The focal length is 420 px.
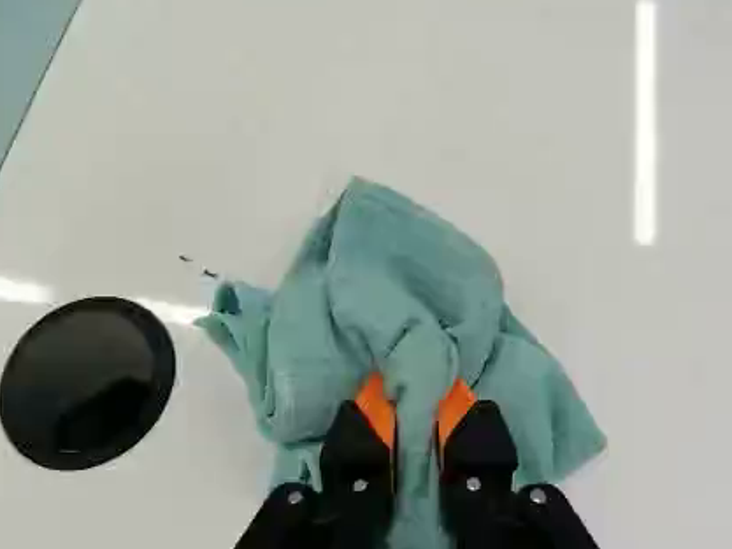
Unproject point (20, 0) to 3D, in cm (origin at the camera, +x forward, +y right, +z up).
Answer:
(144.7, -104.1, 82.4)

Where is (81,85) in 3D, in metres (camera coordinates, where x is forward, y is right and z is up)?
(0.317, -0.190, 0.126)

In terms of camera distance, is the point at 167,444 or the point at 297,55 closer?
the point at 167,444

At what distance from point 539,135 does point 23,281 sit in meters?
0.33

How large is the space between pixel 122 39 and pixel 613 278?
36.9 centimetres

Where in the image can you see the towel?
[397, 258]

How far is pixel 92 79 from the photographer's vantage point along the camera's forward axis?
318 millimetres

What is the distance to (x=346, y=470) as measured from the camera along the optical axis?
0.12m

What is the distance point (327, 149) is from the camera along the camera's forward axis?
28.3 centimetres

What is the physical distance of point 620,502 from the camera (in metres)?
0.19

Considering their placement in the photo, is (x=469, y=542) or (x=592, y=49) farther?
(x=592, y=49)

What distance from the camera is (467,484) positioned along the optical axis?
0.366 ft

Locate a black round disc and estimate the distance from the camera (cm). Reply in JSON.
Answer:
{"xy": [88, 383], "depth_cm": 23.3}

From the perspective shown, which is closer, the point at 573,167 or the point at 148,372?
the point at 148,372

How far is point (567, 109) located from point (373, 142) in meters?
0.14

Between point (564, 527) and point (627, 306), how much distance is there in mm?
169

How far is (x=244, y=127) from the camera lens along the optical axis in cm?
29.4

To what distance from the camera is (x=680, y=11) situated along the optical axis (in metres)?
0.31

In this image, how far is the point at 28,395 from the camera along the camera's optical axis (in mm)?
233
